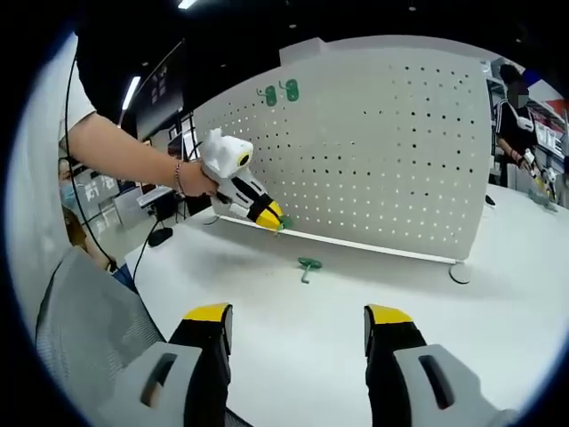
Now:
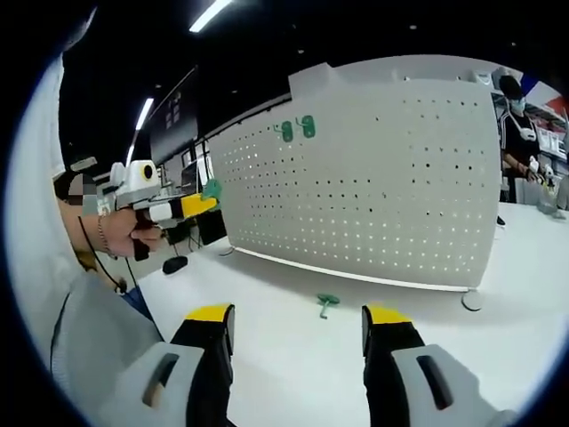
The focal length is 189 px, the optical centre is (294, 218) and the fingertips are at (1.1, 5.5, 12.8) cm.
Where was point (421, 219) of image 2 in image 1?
[408, 184]
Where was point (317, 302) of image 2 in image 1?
[299, 267]
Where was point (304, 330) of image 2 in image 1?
[289, 297]
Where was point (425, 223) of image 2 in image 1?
[411, 189]
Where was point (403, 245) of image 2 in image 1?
[387, 210]
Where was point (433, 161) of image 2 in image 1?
[420, 126]
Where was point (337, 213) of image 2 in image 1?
[320, 176]
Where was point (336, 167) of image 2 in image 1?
[321, 131]
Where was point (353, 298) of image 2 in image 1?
[336, 262]
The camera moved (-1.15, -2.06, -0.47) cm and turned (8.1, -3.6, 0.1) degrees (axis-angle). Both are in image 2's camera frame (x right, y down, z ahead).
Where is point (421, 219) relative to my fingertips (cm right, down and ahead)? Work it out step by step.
Same point in image 1: (408, 184)
Lens distortion: too large to triangulate
Estimated depth ≈ 26.5 cm
Right of the camera ≈ 21.3 cm
Down from the camera ≈ 0.1 cm
Offset = (right, down, depth) - fingertips = (21.3, 0.1, 26.5) - (1.1, 5.5, 12.8) = (20.2, -5.4, 13.7) cm
Between the fingers? no
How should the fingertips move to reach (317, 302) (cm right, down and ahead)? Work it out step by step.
Same point in image 1: (299, 267)
Lens distortion: small
With the camera's turn undone = (299, 267) rotated by (-8.1, 3.6, -0.1) degrees = (312, 297)
Parallax in x = 312 - 317 = -5 px, too small to triangulate
Estimated depth ≈ 32.8 cm
Right of the camera ≈ 4.3 cm
Down from the camera ≈ 15.8 cm
Offset = (right, down, depth) - fingertips = (4.3, 15.8, 32.8) - (1.1, 5.5, 12.8) = (3.2, 10.3, 20.0) cm
Between the fingers? no
